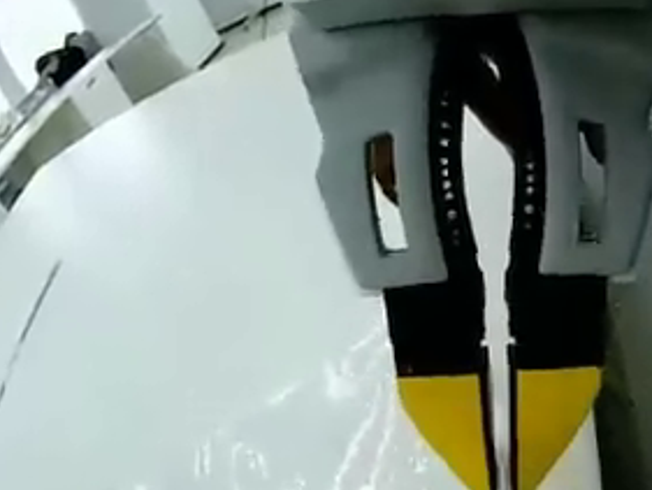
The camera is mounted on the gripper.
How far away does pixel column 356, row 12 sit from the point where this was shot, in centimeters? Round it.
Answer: About 9 cm.
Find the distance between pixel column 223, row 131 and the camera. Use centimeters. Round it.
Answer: 57 cm.
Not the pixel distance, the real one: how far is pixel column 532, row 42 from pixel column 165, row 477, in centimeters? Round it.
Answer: Approximately 28 cm.
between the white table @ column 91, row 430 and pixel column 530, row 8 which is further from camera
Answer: My answer is the white table @ column 91, row 430.
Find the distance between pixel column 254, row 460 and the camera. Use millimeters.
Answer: 238 mm or so.
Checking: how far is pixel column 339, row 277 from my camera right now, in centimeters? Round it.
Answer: Around 30 cm.
